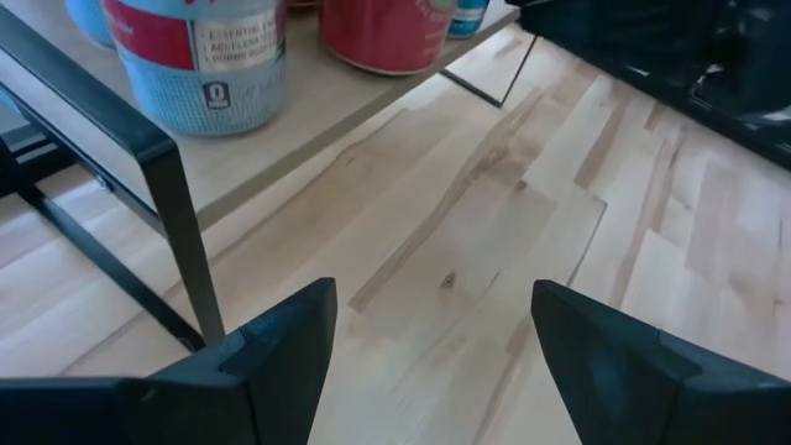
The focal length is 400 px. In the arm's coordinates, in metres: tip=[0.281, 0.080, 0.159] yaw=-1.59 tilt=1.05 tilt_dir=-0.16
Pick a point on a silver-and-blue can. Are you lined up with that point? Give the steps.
Silver-and-blue can: at (460, 32)
Spot straight below the gripper: (350, 434)
Gap right in the picture ~ 0.030 m
Gap up in the picture ~ 0.194 m
Picture right, in the arm's axes = (cos(yaw), sin(yaw)) = (cos(-1.59), sin(-1.59)) = (-0.019, -1.000)
Picture up, in the arm's axes = (-sin(yaw), cos(yaw)) = (1.000, -0.019)
Move = gap right * picture right + gap up * picture up = 0.030 * (-0.019, -1.000) + 0.194 * (1.000, -0.019) = (0.193, -0.034) m
Goal = tip + move = (0.281, 0.080) + (0.193, -0.034) = (0.474, 0.046) m
Length of the move = sqrt(0.193**2 + (-0.034)**2) = 0.196 m
Lined up (within 0.02 m)? 0.196 >= 0.02, so no
